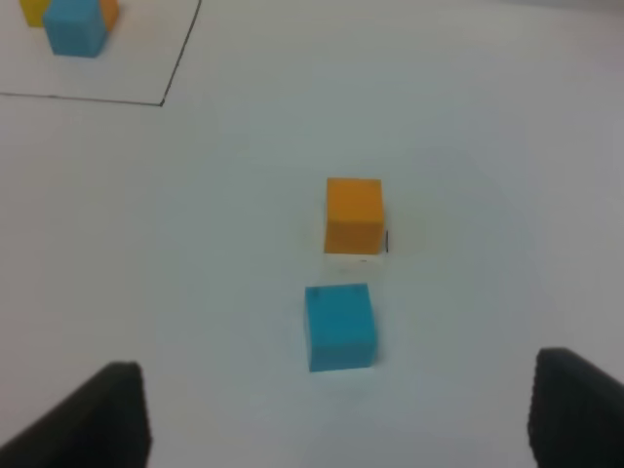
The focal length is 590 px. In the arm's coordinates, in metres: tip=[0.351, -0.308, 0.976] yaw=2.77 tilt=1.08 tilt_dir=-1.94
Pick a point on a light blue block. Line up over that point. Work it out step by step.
Light blue block: at (340, 327)
Where the gripper would land: below the image
Gap right in the image ≈ 0.014 m
Gap up in the image ≈ 0.132 m
Image right, in the arm's axes = (cos(yaw), sin(yaw)) = (cos(2.77), sin(2.77)) = (-0.932, 0.363)
Image up, in the arm's axes = (-sin(yaw), cos(yaw)) = (-0.363, -0.932)
Move = gap right * image right + gap up * image up = 0.014 * (-0.932, 0.363) + 0.132 * (-0.363, -0.932) = (-0.061, -0.118) m
Goal = tip + move = (0.351, -0.308) + (-0.061, -0.118) = (0.290, -0.426) m
Length of the move = sqrt((-0.061)^2 + (-0.118)^2) = 0.133 m
Lined up already (within 0.02 m)? 0.133 >= 0.02, so no
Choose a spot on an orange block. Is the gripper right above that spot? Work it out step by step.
Orange block: at (353, 215)
Where the gripper would land: below the image
Gap right in the image ≈ 0.026 m
Gap up in the image ≈ 0.218 m
Image right, in the arm's axes = (cos(yaw), sin(yaw)) = (cos(2.77), sin(2.77)) = (-0.932, 0.363)
Image up, in the arm's axes = (-sin(yaw), cos(yaw)) = (-0.363, -0.932)
Move = gap right * image right + gap up * image up = 0.026 * (-0.932, 0.363) + 0.218 * (-0.363, -0.932) = (-0.103, -0.194) m
Goal = tip + move = (0.351, -0.308) + (-0.103, -0.194) = (0.248, -0.502) m
Length of the move = sqrt((-0.103)^2 + (-0.194)^2) = 0.220 m
Lined up (within 0.02 m)? 0.220 >= 0.02, so no
